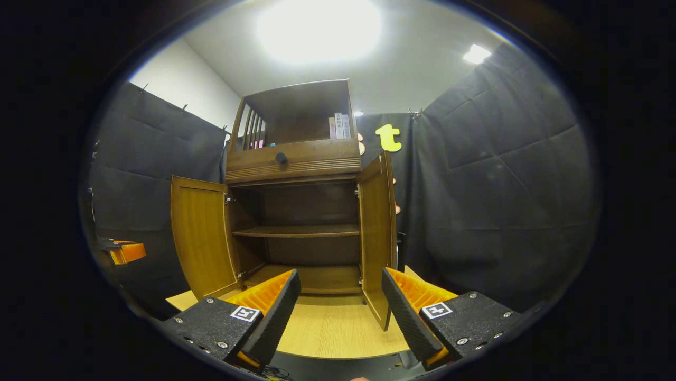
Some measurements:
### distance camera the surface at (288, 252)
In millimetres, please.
The depth is 902mm.

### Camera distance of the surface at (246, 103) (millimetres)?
I'd say 767mm.

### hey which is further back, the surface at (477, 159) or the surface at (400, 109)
It's the surface at (400, 109).

